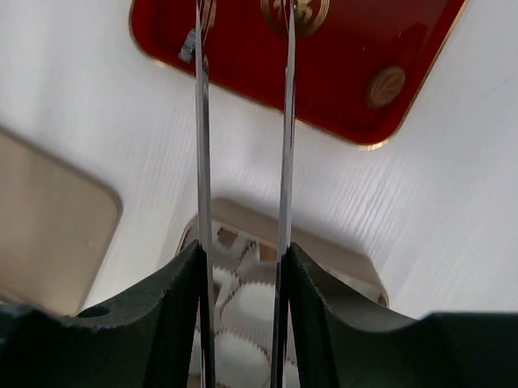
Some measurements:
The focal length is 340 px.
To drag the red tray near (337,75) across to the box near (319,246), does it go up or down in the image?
down
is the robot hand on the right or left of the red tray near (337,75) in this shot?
left
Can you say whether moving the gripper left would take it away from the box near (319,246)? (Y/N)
Y
